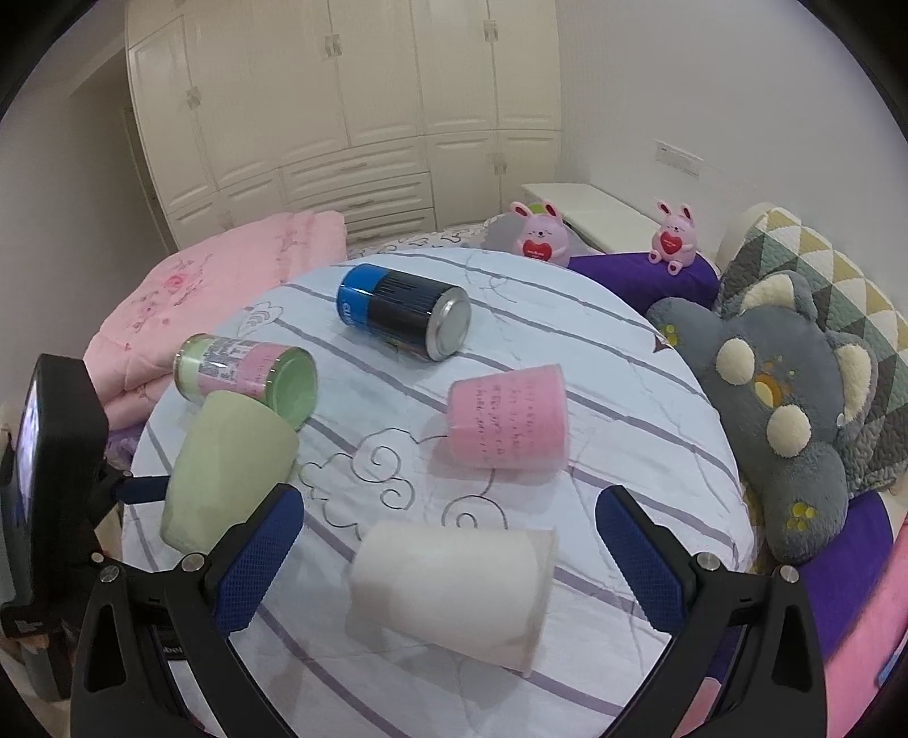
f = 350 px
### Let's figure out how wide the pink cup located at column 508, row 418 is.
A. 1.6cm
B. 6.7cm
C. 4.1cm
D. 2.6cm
B

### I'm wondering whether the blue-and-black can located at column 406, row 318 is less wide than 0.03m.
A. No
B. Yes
A

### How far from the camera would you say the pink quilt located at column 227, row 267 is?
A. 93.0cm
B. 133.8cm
A

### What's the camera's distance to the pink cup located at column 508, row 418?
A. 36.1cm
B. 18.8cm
B

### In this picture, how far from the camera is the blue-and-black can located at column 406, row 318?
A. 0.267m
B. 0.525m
A

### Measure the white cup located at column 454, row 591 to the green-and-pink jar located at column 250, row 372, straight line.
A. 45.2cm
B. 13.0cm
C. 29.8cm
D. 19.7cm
D

